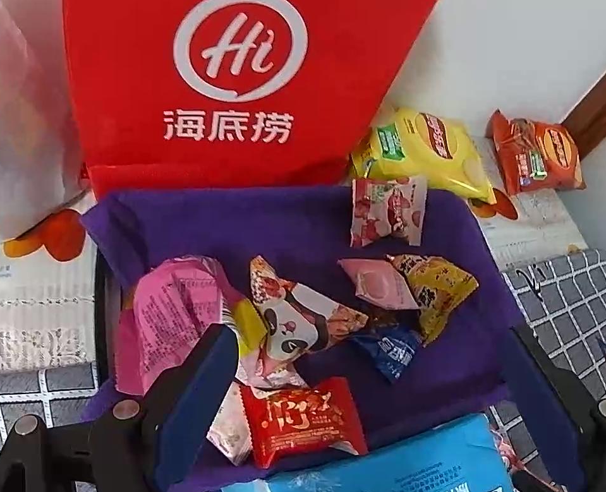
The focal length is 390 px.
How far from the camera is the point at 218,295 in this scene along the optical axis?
0.746 ft

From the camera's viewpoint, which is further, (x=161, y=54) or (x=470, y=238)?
(x=470, y=238)

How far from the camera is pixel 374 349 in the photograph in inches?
11.12

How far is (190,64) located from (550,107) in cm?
55.3

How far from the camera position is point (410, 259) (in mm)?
321

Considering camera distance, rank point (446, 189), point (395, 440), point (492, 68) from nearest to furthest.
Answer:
point (395, 440) < point (446, 189) < point (492, 68)

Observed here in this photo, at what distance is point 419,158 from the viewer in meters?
0.380

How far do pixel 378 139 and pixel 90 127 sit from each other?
0.262 metres

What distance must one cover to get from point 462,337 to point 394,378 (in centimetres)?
8.2

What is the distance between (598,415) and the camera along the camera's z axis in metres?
0.059

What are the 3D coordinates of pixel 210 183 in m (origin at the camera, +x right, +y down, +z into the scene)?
(-0.077, -0.050, 0.313)

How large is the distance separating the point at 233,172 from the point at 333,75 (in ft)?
0.369

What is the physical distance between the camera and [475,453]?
0.208m

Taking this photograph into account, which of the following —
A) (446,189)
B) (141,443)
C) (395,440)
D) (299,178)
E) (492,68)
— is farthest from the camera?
(492,68)

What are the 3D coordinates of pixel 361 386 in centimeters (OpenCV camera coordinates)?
(4.0, 10.5, 27.4)

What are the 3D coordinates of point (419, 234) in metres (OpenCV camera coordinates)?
(0.110, -0.011, 0.359)

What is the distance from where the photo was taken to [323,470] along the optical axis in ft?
0.630

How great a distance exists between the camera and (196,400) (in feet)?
0.285

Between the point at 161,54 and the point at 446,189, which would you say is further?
the point at 446,189

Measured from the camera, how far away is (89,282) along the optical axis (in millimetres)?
272

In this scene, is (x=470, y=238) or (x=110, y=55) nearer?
(x=110, y=55)

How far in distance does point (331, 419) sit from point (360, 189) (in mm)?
198

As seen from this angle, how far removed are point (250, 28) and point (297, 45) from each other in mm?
34
